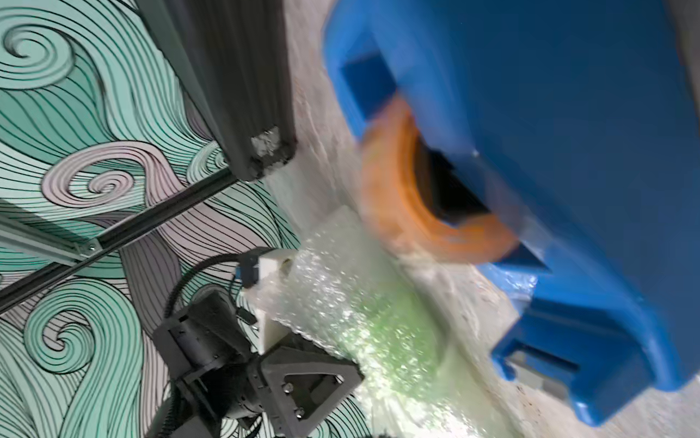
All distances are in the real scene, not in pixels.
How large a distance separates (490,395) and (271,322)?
0.182 meters

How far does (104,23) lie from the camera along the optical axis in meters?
0.433

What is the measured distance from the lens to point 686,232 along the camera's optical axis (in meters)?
0.070

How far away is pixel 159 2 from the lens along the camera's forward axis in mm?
208

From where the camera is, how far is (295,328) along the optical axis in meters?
0.273

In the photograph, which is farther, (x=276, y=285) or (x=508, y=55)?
(x=276, y=285)

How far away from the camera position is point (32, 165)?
52.6 cm

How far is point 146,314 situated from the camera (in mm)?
738

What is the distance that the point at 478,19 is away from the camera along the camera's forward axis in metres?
0.059

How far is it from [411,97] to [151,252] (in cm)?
82.3

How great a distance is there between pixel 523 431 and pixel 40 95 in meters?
0.586

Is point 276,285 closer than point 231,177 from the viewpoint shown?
Yes

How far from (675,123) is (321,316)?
227mm

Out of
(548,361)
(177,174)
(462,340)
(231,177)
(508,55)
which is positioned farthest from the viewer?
(231,177)

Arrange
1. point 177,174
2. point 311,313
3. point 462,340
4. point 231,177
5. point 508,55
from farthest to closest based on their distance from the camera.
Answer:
1. point 231,177
2. point 177,174
3. point 311,313
4. point 462,340
5. point 508,55

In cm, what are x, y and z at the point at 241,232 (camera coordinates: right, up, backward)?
(-23.3, -3.0, -81.1)

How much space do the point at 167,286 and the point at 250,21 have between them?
66.2 cm

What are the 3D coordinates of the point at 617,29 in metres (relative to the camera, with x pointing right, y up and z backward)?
(0.047, 0.031, -0.065)

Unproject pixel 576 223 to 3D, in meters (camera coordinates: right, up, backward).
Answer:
(0.040, -0.001, -0.064)

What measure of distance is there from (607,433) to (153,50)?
57.6 cm

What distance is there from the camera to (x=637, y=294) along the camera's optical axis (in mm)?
67

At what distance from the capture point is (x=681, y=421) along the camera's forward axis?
0.360 feet

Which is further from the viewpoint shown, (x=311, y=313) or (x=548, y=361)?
(x=311, y=313)
